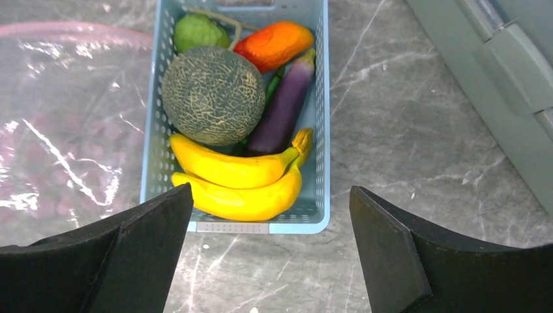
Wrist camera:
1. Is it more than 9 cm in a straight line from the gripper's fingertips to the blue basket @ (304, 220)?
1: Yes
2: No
1
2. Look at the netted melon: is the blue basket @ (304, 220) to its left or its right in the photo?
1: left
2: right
2
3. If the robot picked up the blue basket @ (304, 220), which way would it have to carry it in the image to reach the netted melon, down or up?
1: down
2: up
2
